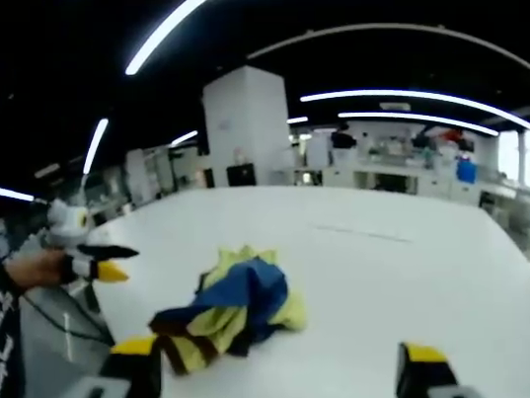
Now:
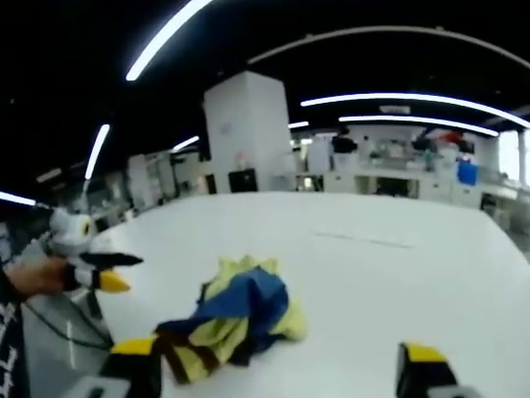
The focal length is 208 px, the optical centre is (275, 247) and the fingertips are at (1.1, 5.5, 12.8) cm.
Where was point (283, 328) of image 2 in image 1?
[282, 318]
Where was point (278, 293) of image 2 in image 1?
[278, 283]
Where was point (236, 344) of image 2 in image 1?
[235, 333]
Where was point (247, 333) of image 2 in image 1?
[246, 322]
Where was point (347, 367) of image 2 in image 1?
[348, 359]
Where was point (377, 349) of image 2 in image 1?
[377, 342]
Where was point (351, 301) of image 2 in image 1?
[351, 293]
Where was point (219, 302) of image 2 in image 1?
[217, 290]
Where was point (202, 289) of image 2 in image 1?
[201, 280]
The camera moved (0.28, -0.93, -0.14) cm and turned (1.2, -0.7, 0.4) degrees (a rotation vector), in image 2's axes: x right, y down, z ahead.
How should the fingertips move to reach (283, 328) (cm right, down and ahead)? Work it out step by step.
Same point in image 1: (282, 318)
Lens distortion: small
With the camera's turn undone = (282, 318) rotated by (-1.2, 0.7, -0.4) degrees = (285, 323)
Parallax in y = 323 - 328 = -5 px, too small to triangulate
Estimated depth ≈ 27.2 cm
Right of the camera ≈ 1.1 cm
Down from the camera ≈ 11.2 cm
From the fingertips = (right, down, depth) - fingertips = (1.1, 11.2, 27.2) - (1.1, 5.5, 12.8) = (0.0, 5.7, 14.4) cm
Is that point where the fingertips would close? no
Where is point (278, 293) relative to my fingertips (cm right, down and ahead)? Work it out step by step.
Same point in image 1: (278, 283)
Lens distortion: small
With the camera's turn undone = (278, 283) rotated by (-1.2, 0.7, -0.4) degrees = (281, 287)
Parallax in y = 287 - 293 = -6 px, too small to triangulate
Estimated depth ≈ 29.6 cm
Right of the camera ≈ 0.5 cm
Down from the camera ≈ 6.7 cm
From the fingertips = (right, down, depth) - fingertips = (0.5, 6.7, 29.6) - (1.1, 5.5, 12.8) = (-0.6, 1.2, 16.8) cm
Is that point where the fingertips would close? no
